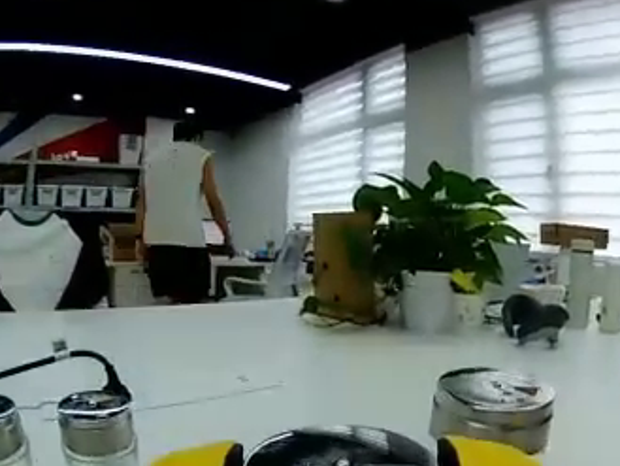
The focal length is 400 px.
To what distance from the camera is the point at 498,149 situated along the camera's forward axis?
2.359 meters

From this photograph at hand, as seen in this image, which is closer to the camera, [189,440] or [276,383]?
[189,440]

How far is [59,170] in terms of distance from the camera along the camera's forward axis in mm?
4158

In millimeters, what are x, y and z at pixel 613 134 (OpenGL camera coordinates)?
(1686, 605, -1706)

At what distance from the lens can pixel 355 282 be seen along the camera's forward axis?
2.755ft

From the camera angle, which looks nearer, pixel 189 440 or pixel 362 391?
pixel 189 440

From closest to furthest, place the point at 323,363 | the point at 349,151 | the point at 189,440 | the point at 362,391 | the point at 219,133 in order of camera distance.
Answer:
the point at 189,440 → the point at 362,391 → the point at 323,363 → the point at 349,151 → the point at 219,133

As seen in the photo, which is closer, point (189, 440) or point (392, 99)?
point (189, 440)

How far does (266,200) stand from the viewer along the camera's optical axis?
4852 mm

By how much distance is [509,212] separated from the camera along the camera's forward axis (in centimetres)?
226.8

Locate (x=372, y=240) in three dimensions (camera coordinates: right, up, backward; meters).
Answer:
(0.131, -0.015, -0.832)

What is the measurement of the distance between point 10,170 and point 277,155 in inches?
134.75

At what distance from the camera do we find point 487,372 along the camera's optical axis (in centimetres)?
15.9

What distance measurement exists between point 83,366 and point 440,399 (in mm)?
499

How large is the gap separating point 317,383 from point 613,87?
236.2 centimetres

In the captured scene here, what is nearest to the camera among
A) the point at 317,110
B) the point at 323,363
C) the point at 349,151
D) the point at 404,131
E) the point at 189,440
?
the point at 189,440

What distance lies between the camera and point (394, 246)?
2.686ft

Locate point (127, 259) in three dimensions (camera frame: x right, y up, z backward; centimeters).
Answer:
(-133.2, -16.7, -266.0)

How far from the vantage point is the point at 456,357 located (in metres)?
0.600

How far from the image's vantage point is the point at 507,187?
229.3cm

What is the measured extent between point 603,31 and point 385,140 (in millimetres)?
2005

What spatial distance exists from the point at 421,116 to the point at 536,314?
2.521 meters

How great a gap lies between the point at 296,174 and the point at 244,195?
1209 mm
